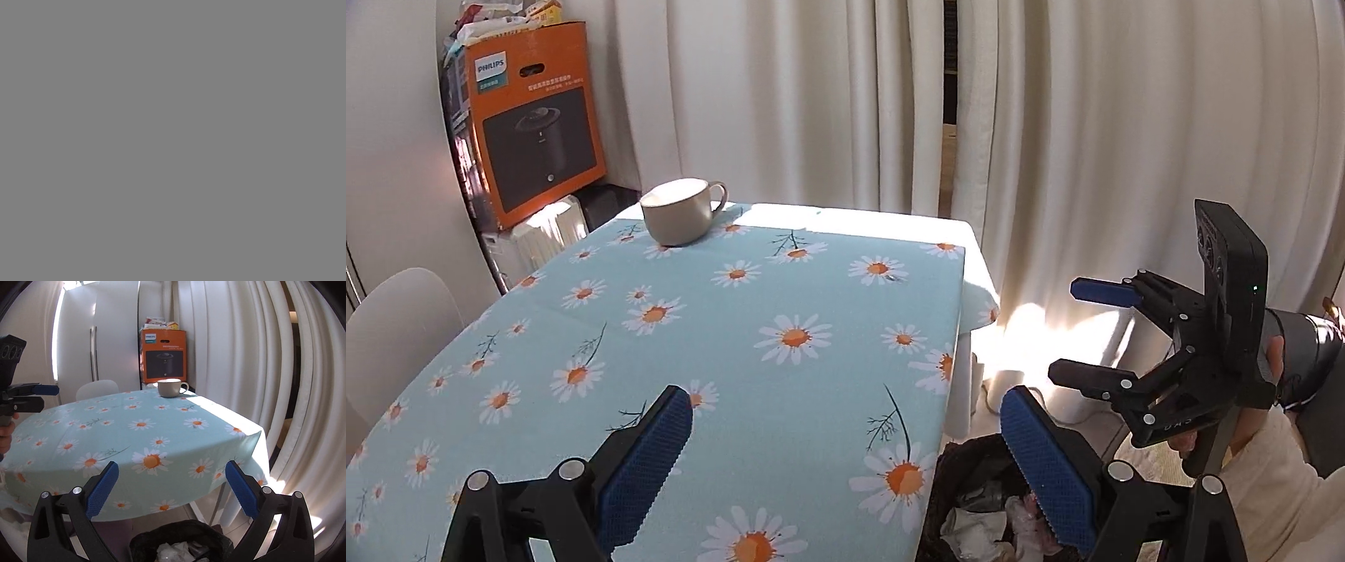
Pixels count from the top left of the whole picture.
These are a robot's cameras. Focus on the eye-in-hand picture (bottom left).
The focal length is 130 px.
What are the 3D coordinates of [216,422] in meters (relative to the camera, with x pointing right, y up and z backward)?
(0.113, 0.006, -0.312)

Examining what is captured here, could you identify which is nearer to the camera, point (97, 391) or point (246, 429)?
point (246, 429)

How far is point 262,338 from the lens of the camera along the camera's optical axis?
0.411 metres

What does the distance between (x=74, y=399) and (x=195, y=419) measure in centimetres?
149.4

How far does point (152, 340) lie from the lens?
3.400 feet

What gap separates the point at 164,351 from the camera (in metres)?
1.118

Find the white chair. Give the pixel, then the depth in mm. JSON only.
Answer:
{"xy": [97, 389], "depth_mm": 978}

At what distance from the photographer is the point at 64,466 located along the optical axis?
6.67 inches

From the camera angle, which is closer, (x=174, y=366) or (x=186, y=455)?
(x=186, y=455)

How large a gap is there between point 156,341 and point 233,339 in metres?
0.703

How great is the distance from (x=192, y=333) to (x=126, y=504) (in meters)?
1.405

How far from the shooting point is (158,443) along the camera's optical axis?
24.1 cm

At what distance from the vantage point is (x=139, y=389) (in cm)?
146.6

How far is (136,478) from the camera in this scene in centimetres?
20.8

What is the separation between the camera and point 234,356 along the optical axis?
671mm

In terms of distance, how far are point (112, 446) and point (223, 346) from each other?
2.952 feet

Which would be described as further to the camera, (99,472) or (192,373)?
(192,373)

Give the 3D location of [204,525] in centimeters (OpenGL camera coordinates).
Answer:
(10.2, -29.6, -30.3)
